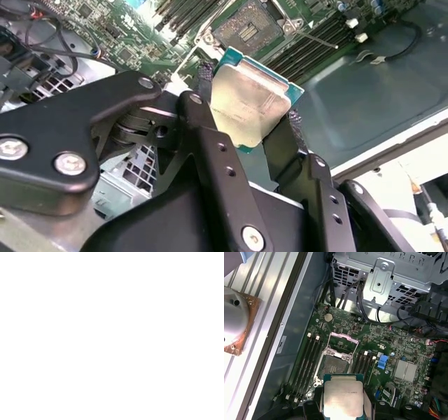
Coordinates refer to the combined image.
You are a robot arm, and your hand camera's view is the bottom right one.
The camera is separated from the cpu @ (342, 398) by 14.8cm.
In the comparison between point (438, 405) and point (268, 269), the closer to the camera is point (438, 405).
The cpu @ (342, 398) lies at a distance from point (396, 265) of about 25.4cm.
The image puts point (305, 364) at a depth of 32.6cm.
